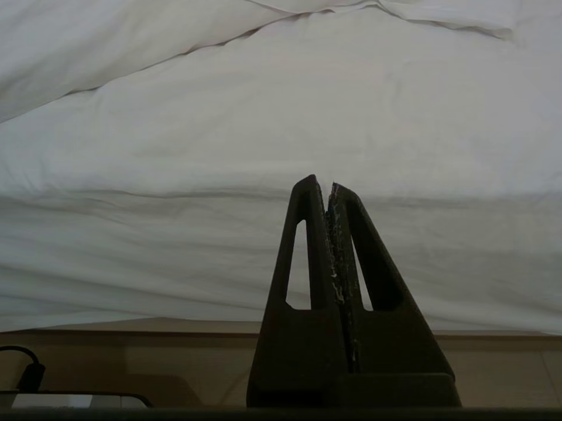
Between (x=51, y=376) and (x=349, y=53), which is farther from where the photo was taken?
(x=51, y=376)

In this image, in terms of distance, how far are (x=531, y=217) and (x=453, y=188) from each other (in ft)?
0.251

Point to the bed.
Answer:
[298,256]

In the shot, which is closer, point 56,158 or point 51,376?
point 56,158

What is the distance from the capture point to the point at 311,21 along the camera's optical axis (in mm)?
431

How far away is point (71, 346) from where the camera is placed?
2.569 feet

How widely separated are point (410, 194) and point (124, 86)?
274 millimetres

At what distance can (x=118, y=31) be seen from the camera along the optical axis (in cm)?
35.5

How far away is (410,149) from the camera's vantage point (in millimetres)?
322

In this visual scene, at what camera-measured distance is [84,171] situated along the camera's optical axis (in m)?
0.335

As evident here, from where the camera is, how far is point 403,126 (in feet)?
1.088

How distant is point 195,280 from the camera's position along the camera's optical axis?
0.396 metres

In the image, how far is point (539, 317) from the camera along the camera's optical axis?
412 millimetres

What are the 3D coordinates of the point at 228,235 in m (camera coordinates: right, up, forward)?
(-0.048, -0.023, 0.356)

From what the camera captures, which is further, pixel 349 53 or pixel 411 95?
pixel 349 53

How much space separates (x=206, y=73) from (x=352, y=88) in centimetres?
13.7

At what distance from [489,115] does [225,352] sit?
0.634 metres

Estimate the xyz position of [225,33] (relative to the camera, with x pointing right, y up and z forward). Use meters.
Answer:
(-0.058, 0.187, 0.404)
